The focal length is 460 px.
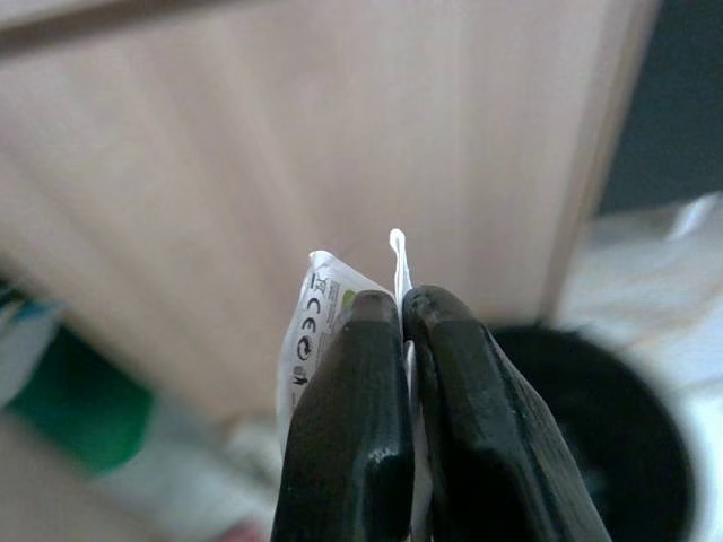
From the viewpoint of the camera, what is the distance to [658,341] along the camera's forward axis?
80.8cm

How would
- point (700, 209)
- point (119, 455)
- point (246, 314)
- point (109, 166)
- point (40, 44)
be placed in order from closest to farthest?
1. point (40, 44)
2. point (109, 166)
3. point (246, 314)
4. point (119, 455)
5. point (700, 209)

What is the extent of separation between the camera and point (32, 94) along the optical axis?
306 mm

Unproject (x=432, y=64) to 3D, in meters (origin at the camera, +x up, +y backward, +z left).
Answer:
(0.152, -0.339, -0.050)

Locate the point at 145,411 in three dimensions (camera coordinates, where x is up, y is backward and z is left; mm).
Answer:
(-274, -854, 419)

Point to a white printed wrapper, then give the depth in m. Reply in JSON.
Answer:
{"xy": [322, 322], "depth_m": 0.117}

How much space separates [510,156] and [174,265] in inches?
13.32

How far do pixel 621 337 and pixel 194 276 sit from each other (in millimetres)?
750

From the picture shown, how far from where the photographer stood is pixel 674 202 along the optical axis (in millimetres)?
738

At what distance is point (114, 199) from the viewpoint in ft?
1.244

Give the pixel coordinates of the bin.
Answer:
(611, 430)

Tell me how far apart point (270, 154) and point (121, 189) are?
12.7 cm

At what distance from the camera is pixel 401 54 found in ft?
1.080

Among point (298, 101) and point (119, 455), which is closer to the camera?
point (298, 101)

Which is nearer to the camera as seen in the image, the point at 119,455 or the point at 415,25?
the point at 415,25

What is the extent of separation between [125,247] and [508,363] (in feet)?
1.408

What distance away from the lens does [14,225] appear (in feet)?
1.252

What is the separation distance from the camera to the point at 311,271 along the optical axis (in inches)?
5.12

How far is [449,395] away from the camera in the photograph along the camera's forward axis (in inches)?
2.49
